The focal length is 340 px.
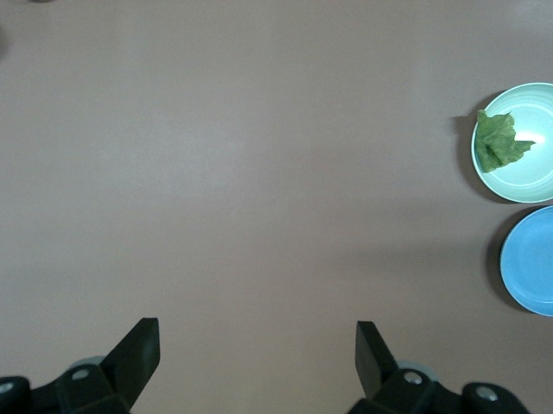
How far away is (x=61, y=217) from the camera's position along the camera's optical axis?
633 mm

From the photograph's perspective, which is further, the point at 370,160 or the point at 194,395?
the point at 194,395

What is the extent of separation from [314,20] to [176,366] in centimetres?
69.3

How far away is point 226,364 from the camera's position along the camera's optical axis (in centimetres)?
64.7

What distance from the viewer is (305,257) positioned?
2.030 ft

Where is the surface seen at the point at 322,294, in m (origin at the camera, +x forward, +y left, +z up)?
(0.624, -0.081, -0.157)

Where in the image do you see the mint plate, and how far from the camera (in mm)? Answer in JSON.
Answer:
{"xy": [536, 177], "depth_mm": 579}

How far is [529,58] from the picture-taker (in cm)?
56.6

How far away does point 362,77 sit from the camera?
0.58m

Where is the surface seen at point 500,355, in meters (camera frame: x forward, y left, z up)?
(0.620, -0.414, -0.271)

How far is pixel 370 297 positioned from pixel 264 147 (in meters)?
0.34

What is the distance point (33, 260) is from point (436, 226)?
0.77 meters

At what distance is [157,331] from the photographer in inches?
5.95

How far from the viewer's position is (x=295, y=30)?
0.58m

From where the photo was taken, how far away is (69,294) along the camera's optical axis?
0.65m

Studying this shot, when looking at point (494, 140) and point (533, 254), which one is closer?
point (494, 140)

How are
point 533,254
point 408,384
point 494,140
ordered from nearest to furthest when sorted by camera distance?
1. point 408,384
2. point 494,140
3. point 533,254

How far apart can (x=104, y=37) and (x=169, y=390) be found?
0.68 metres

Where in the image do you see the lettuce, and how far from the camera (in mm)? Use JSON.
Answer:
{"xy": [500, 142], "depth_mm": 550}
